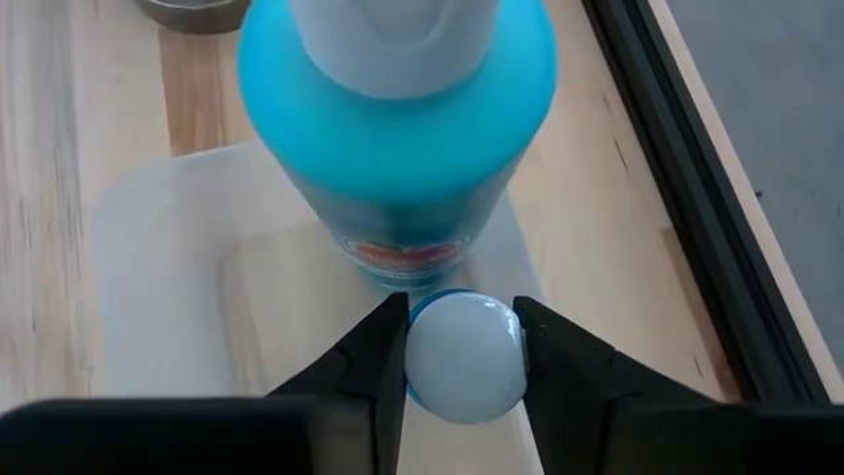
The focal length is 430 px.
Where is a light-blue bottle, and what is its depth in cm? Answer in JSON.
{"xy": [400, 164], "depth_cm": 5.8}
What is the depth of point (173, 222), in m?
0.199
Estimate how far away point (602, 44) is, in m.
0.224
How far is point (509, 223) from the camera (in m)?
0.201
